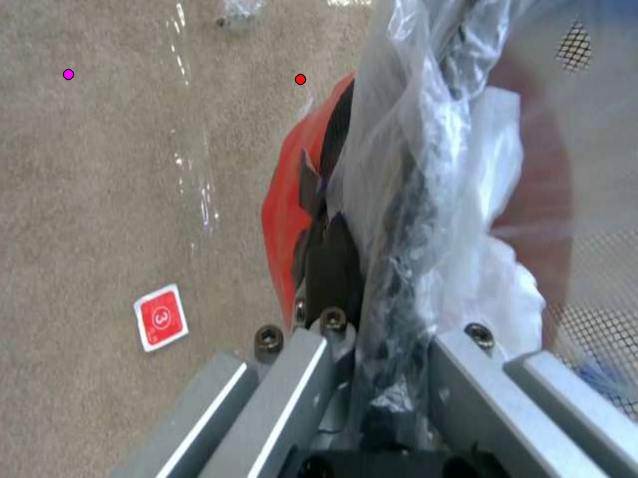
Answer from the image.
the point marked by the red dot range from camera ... 49.3 cm
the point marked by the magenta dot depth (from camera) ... 37.8 cm
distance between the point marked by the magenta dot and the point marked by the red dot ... 29.3 cm
